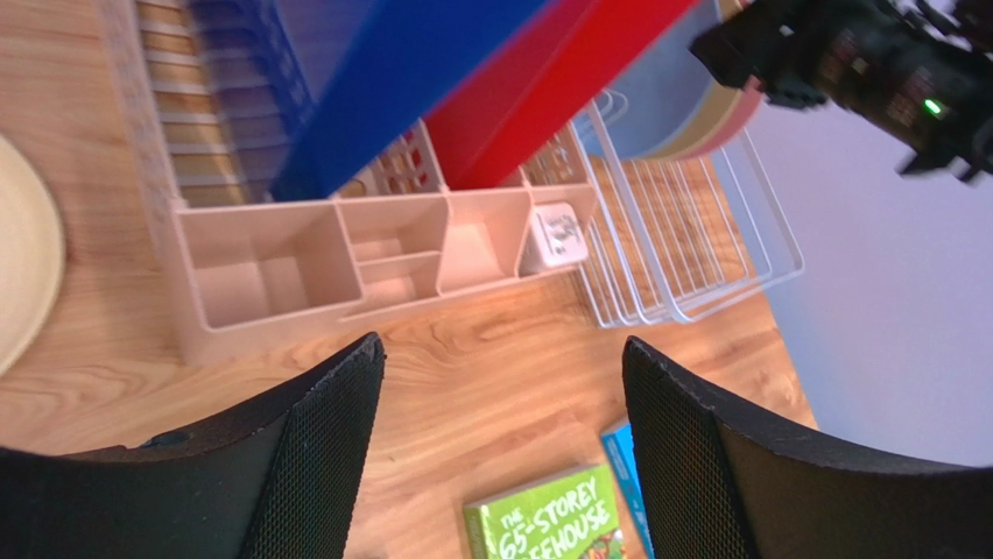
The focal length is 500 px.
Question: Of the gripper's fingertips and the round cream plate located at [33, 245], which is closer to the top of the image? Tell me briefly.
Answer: The round cream plate located at [33, 245] is closer to the top edge than the gripper's fingertips.

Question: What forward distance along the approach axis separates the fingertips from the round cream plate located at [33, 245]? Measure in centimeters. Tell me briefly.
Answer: 10.6 centimetres along the approach axis.

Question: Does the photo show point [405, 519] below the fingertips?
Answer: Yes.

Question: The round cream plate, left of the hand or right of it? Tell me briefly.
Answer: Should be left.

